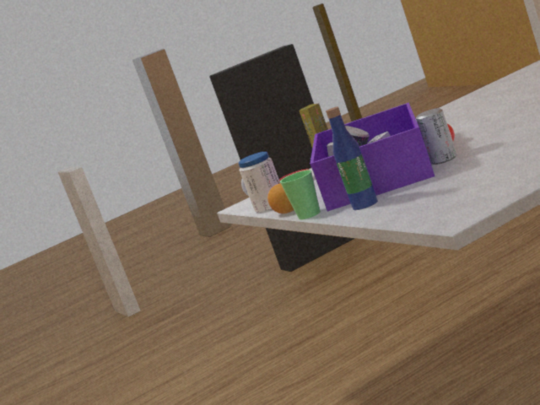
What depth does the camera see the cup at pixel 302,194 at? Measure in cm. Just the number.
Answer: 225
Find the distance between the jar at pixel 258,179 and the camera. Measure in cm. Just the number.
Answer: 246
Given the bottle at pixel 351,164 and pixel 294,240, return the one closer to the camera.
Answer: bottle at pixel 351,164
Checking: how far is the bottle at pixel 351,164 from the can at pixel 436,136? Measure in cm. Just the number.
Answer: 27
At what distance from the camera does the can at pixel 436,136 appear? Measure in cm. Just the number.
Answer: 231
